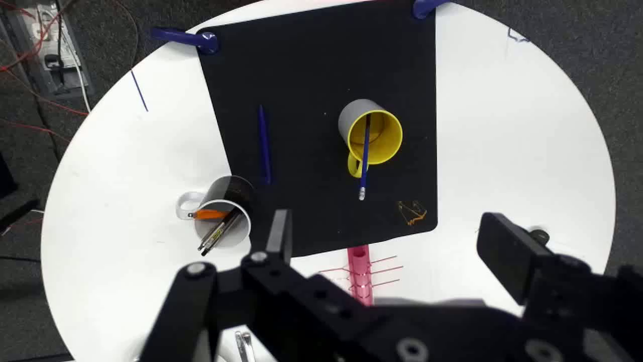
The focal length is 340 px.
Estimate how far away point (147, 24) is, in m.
1.212
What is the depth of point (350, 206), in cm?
65.2
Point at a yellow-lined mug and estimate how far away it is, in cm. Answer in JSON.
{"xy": [385, 133], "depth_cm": 56.6}
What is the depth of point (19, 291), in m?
1.575
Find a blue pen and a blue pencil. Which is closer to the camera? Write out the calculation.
Blue pen: at (262, 116), depth ≈ 56.4 cm
Blue pencil: at (364, 159), depth ≈ 51.0 cm
Depths: 51.0 < 56.4
Closer to the camera: blue pencil
